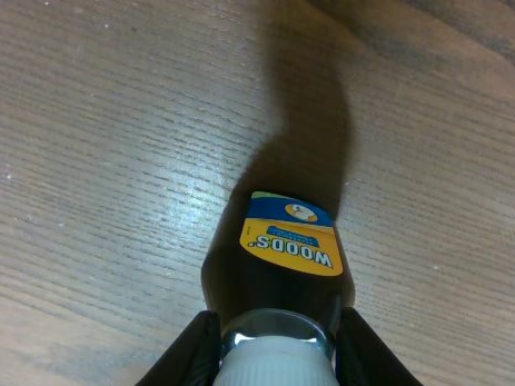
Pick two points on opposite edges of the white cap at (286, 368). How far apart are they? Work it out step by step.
Physical size ~ 2.4 cm
Endpoints: (221, 368), (332, 368)
Apparent size = 332 - 221 = 111 px
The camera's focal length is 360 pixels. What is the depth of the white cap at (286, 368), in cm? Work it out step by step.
Depth = focal length * physical size / apparent size = 360 * 2.4 / 111 = 7.8 cm
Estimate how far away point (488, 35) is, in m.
0.139
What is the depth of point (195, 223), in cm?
17.5
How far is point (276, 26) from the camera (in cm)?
14.1
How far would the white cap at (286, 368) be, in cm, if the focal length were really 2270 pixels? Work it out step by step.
Depth = focal length * physical size / apparent size = 2270 * 2.4 / 111 = 49.1 cm
